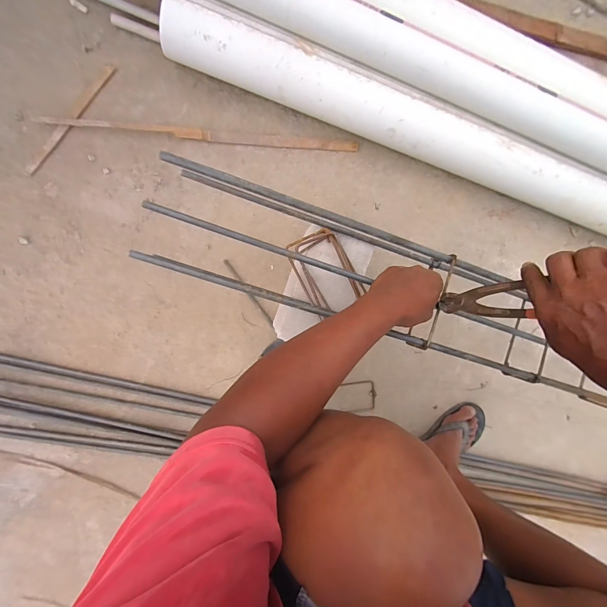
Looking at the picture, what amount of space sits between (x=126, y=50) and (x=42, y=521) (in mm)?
1023

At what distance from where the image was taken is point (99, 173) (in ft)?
2.068

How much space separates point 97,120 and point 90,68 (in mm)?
100

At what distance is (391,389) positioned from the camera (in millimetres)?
746

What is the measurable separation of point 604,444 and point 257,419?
109.5 cm

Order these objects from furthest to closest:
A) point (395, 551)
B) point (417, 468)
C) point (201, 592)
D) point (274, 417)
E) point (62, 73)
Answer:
point (62, 73), point (274, 417), point (417, 468), point (395, 551), point (201, 592)

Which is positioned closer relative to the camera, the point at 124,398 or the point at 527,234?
the point at 124,398

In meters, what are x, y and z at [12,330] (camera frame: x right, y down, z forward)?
(-0.609, 0.057, 0.635)

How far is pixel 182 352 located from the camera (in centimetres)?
68.0

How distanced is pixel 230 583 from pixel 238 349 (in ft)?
1.781

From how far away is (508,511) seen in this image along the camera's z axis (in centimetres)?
53.8

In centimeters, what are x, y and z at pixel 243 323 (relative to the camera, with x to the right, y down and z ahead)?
(-13.7, 4.6, 68.7)

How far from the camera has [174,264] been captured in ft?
1.312

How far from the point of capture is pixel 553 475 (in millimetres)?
825

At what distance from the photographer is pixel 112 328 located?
65.3 cm

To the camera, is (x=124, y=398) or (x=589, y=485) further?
(x=589, y=485)

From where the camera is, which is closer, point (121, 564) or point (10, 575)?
point (121, 564)

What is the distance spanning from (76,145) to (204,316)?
43.2 centimetres

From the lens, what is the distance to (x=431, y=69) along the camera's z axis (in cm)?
56.0

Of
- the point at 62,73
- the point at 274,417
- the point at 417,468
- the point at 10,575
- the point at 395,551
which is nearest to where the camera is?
the point at 395,551

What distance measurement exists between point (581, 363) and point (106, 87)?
0.890 meters

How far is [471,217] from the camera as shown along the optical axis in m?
0.763

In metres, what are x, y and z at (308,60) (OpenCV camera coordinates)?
(0.009, -0.449, 0.561)
